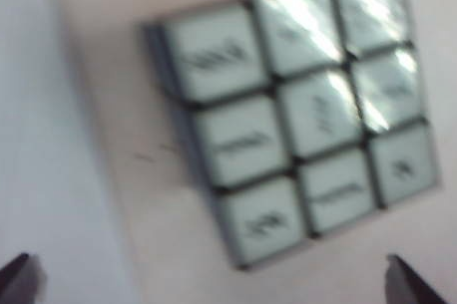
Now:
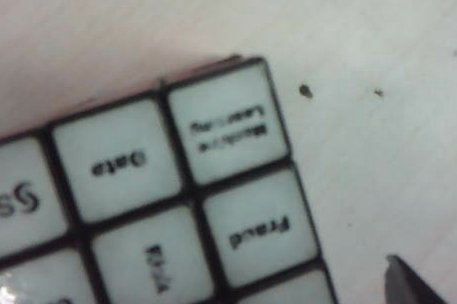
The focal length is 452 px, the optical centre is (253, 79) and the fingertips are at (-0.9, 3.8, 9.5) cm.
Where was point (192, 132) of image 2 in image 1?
[350, 12]
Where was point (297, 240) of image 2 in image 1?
[411, 103]
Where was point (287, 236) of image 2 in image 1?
[406, 99]
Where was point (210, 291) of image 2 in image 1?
[354, 134]
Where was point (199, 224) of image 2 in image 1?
[351, 83]
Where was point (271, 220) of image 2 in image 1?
[397, 86]
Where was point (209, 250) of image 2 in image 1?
[356, 104]
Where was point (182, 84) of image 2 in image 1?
out of view
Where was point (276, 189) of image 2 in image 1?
[403, 64]
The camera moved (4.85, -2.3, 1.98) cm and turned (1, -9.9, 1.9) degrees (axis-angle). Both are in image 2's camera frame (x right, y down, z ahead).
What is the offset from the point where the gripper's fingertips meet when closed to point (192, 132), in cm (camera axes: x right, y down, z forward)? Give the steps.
In image 1: (350, 12)
Lens distortion: small
Corrected for the turn = (350, 12) rotated by (-1, 9.9, -1.9) degrees = (433, 12)
Shift in x = 433 - 192 = 241 px
Pixels from centre = 433 - 253 = 180 px
Depth = (focal length * move right - pixels from centre * move ahead) / shift = (452 * 4.85 - 180 * 1.98) / 241 = (2192.2 - 356.4) / 241 = 1835.8 / 241 = 7.6 cm
Right of the camera = (x - centre x) * depth / focal length = (192 - 253) * 7.6 / 452 = -1.0 cm
Down from the camera = (y - centre y) * depth / focal length = (132 - 79) * 7.6 / 452 = 0.9 cm
From the fingertips = (right, down, depth) - fingertips = (-1.0, 0.9, 7.6) - (-0.9, 3.8, 9.5) = (-0.1, -2.9, -1.9) cm
Is that point where the fingertips would close? no
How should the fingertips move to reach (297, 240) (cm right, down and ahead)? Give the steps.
In image 1: (411, 103)
Lens distortion: small
Corrected for the turn = (411, 103) rotated by (-1, 9.9, -1.9) degrees = (506, 106)
Shift in x = 506 - 297 = 209 px
Pixels from centre = 506 - 253 = 253 px
Depth = (focal length * move right - pixels from centre * move ahead) / shift = (452 * 4.85 - 253 * 1.98) / 209 = (2192.2 - 500.94) / 209 = 1691.26 / 209 = 8.1 cm
Right of the camera = (x - centre x) * depth / focal length = (297 - 253) * 8.1 / 452 = 0.8 cm
Down from the camera = (y - centre y) * depth / focal length = (240 - 79) * 8.1 / 452 = 2.9 cm
From the fingertips = (right, down, depth) - fingertips = (0.8, 2.9, 8.1) - (-0.9, 3.8, 9.5) = (1.7, -0.9, -1.4) cm
Is that point where the fingertips would close? maybe
